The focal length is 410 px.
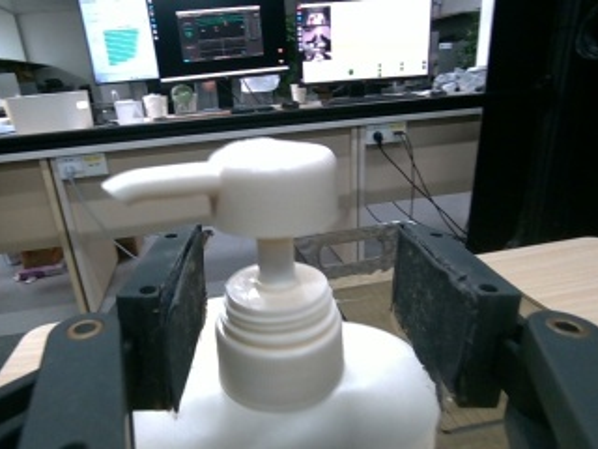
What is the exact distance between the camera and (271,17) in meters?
1.909

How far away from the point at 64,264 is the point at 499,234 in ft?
7.125

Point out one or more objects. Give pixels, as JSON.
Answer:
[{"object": "threaded collar", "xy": [275, 324]}]

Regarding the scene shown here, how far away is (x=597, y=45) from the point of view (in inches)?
43.82

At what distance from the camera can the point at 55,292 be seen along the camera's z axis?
1.999 meters

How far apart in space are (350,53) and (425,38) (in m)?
0.347

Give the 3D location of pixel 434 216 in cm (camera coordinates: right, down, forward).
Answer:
(61.6, -3.8, 190.8)

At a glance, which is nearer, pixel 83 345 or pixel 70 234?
pixel 83 345

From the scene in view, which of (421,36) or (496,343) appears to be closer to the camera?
(496,343)

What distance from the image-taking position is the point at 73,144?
99.1 centimetres

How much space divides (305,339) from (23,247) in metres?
1.879

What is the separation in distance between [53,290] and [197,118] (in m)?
1.520

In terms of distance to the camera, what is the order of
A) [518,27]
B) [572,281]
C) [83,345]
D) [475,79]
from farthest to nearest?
[475,79], [518,27], [572,281], [83,345]

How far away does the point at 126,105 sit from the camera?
1.612 m

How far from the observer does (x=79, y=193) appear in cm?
154.8

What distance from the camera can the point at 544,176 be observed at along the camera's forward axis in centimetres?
132.6

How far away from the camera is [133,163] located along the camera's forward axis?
155.6 cm

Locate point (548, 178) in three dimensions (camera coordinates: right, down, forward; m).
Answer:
(0.771, -0.142, 1.313)
